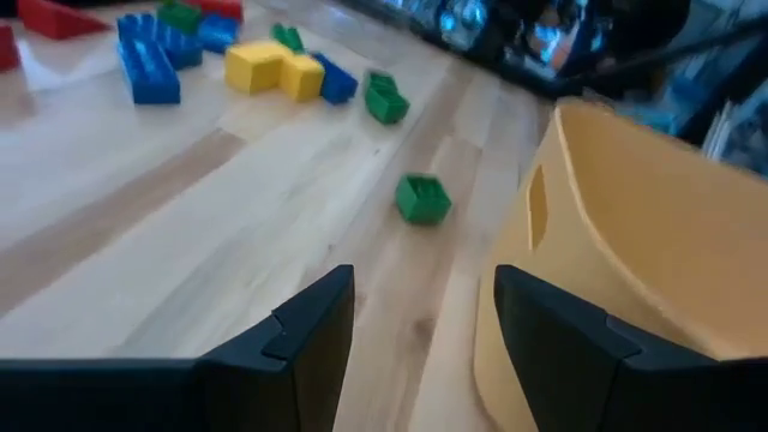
Q: Ignore everything else; how wide is the green block at [423, 199]?
A: 3.9 centimetres
Q: Please check if the blue block at [150, 73]'s width goes beyond 7 centimetres. Return a boolean.
A: false
